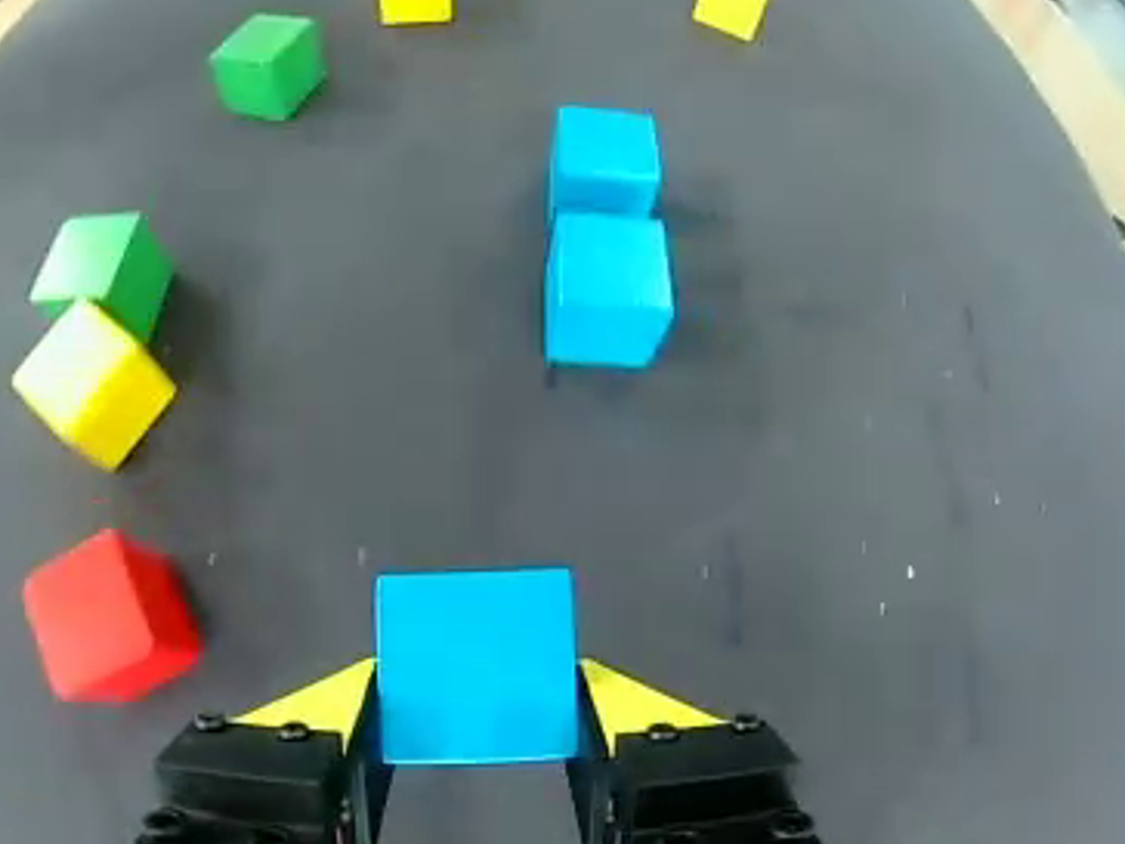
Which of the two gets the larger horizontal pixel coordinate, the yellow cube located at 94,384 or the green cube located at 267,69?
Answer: the green cube
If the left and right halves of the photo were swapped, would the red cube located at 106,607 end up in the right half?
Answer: yes
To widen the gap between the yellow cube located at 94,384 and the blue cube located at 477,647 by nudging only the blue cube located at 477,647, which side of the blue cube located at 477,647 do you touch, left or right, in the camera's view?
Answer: left
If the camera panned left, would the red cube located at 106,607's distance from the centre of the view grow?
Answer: no
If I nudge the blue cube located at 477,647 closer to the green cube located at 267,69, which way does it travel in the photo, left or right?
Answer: left
